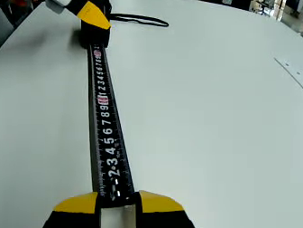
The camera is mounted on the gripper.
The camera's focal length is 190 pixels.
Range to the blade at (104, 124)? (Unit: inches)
6.4 in
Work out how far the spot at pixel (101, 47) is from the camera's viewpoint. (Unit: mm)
258 mm
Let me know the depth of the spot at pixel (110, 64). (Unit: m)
0.246 m
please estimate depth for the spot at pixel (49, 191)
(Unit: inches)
4.8 in
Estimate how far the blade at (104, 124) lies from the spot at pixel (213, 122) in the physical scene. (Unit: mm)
114 mm
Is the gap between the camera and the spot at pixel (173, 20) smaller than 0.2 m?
no
